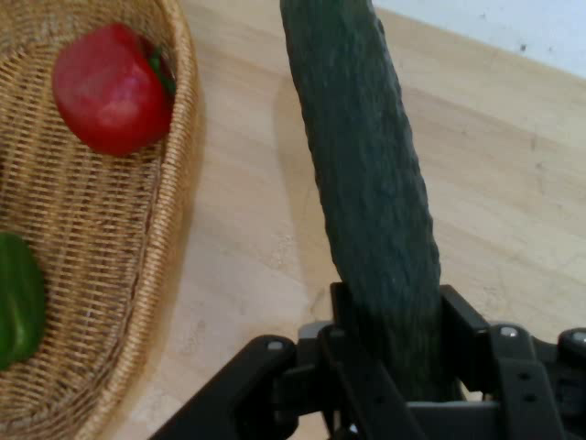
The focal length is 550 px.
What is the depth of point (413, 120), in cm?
35.9
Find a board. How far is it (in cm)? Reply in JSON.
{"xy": [513, 211], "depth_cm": 33.4}
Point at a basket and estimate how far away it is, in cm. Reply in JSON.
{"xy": [174, 229], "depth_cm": 30.6}
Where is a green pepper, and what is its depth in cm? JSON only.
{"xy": [18, 298], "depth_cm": 32.9}
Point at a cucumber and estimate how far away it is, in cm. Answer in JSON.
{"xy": [366, 184], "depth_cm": 16.2}
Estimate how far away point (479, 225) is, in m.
0.335
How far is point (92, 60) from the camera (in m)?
0.321
